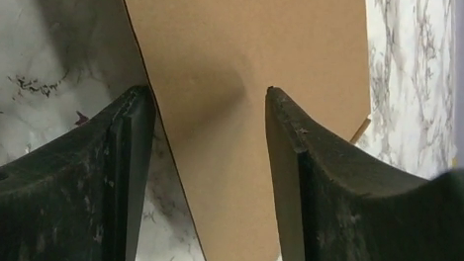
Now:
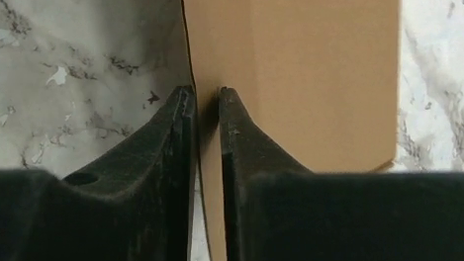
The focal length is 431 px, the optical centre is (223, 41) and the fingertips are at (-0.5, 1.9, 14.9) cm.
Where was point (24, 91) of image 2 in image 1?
out of view
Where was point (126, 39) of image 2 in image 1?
[35, 51]
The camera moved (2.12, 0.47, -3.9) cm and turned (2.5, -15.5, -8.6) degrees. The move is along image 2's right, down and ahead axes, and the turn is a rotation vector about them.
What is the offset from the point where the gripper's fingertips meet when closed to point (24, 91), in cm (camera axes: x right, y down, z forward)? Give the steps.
In image 1: out of view, so can't triangulate
Depth ≈ 17.8 cm
Right of the camera = (x - centre x) × depth / focal length = (24 - 223) × 17.8 / 431 = -8.2 cm
Down from the camera = (y - centre y) × depth / focal length = (91 - 41) × 17.8 / 431 = 2.1 cm
From the fingertips = (right, down, depth) - fingertips = (-8.2, 2.1, 17.8) - (-0.5, 1.9, 14.9) = (-7.7, 0.2, 2.9) cm
If I closed now, would that point be between the fingertips? no
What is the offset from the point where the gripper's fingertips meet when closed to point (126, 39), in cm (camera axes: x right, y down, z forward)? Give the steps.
In image 1: (35, 51)
Lens distortion: small
Without the rotation = (35, 51) rotated by (-2.5, 15.5, 8.6) degrees = (161, 51)
Parallax in x = 161 - 126 = 35 px
Pixels from centre = 161 - 223 = -62 px
Depth = (focal length × move right - pixels from centre × move ahead) / parallax = (431 × 2.12 - (-62) × (-3.9)) / 35 = (913.72 - 241.8) / 35 = 671.92 / 35 = 19.2 cm
Right of the camera = (x - centre x) × depth / focal length = (126 - 223) × 19.2 / 431 = -4.3 cm
Down from the camera = (y - centre y) × depth / focal length = (39 - 41) × 19.2 / 431 = -0.1 cm
From the fingertips = (right, down, depth) - fingertips = (-4.3, -0.1, 19.2) - (-0.5, 1.9, 14.9) = (-3.8, -2.0, 4.3) cm
If I closed now, would that point be between the fingertips? no
